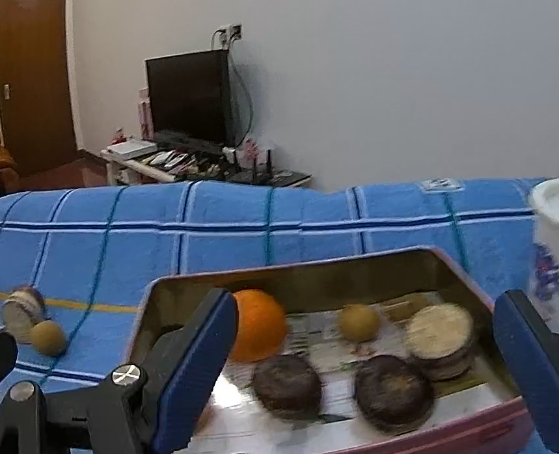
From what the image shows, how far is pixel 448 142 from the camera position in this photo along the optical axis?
117.1cm

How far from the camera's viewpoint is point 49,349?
25.1cm

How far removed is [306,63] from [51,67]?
142.35 inches

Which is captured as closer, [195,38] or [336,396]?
[336,396]

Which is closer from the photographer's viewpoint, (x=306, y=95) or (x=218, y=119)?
(x=306, y=95)

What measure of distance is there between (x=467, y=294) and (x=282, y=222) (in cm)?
16.3

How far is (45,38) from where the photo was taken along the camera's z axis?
3505mm

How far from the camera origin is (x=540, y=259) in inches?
8.19

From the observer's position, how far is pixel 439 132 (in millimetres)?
1183

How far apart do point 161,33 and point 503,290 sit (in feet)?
8.20

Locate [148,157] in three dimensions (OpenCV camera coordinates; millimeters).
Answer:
(-740, -366, 2120)

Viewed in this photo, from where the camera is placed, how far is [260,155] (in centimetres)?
163.9

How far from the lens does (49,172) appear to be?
12.766ft

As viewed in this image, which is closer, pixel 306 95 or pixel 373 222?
pixel 373 222

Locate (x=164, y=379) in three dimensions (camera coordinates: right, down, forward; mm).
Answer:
(-26, 33, 81)

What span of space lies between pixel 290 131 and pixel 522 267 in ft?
4.81

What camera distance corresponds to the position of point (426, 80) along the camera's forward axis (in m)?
1.15

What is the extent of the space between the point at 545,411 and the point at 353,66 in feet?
4.66

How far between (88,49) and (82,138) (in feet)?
3.55

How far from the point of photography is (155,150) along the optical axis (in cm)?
221.1

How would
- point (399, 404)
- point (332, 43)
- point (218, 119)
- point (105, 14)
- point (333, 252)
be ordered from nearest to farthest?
1. point (399, 404)
2. point (333, 252)
3. point (332, 43)
4. point (218, 119)
5. point (105, 14)

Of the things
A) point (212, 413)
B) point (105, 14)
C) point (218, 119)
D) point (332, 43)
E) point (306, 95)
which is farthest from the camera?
point (105, 14)

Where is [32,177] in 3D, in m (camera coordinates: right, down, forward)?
(-2.739, -0.442, 3.760)
